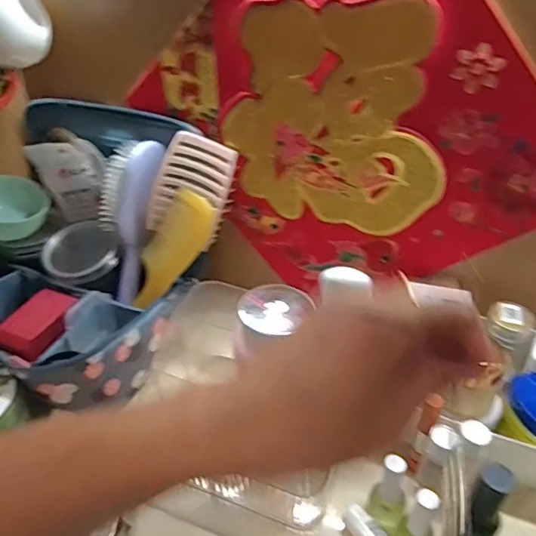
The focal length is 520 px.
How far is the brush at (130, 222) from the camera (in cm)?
55.7
